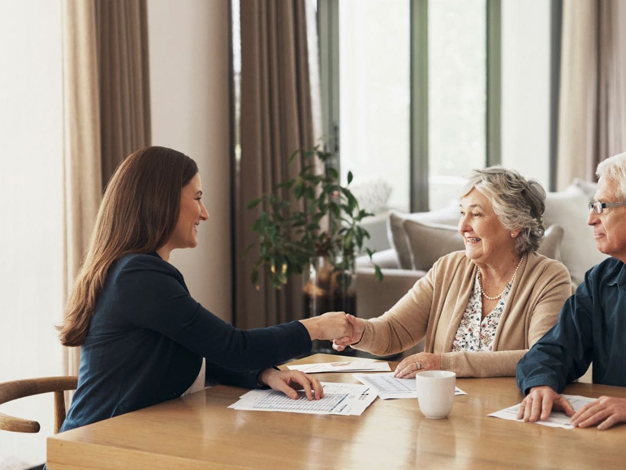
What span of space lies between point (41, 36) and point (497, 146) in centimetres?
370

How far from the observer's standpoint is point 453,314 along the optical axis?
8.31 ft

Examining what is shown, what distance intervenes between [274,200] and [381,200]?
4.41 ft

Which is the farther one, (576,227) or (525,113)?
(525,113)

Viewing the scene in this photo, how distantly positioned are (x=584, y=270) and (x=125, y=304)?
3667mm

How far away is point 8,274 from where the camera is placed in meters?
3.51

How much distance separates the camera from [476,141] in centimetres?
633

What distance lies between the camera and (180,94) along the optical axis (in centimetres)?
409

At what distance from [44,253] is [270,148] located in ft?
3.93

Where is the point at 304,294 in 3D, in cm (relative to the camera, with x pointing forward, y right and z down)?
(433, -4, 26)

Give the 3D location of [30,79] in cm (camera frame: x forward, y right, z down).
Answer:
(348, -97, -54)

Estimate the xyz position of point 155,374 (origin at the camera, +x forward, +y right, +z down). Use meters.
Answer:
(1.99, -0.31, 0.28)

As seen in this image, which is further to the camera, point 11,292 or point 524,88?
point 524,88

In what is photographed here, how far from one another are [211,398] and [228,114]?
99.2 inches

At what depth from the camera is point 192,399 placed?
201 cm

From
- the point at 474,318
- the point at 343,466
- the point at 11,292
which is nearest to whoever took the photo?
the point at 343,466

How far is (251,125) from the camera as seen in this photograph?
169 inches

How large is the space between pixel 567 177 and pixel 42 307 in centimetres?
460

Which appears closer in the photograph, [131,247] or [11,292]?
[131,247]

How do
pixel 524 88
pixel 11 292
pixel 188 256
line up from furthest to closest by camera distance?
pixel 524 88 > pixel 188 256 > pixel 11 292

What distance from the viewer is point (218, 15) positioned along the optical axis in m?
4.31

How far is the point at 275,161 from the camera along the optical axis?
14.4ft

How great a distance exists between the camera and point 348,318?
2.37 m
